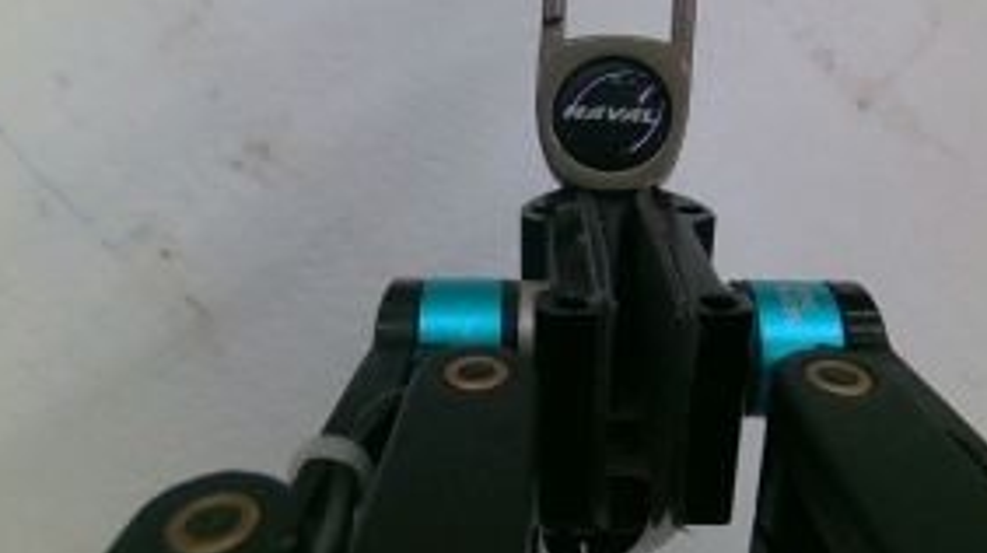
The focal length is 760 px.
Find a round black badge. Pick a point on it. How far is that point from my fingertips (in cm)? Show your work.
Where the fingertips would meet: at (600, 267), depth ~ 11.4 cm
Round black badge: at (610, 117), depth ~ 12.2 cm
Forward = object depth - fingertip depth = 12.2 - 11.4 = 0.8 cm
Right of the fingertips ~ 0.2 cm
Down from the fingertips ~ -2.4 cm
Straight-line distance = sqrt(forward**2 + right**2 + down**2) = sqrt(0.8**2 + 0.2**2 + (-2.4)**2) = 2.5 cm
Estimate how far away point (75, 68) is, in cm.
19.5
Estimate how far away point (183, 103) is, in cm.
19.7
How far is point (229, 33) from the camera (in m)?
0.201
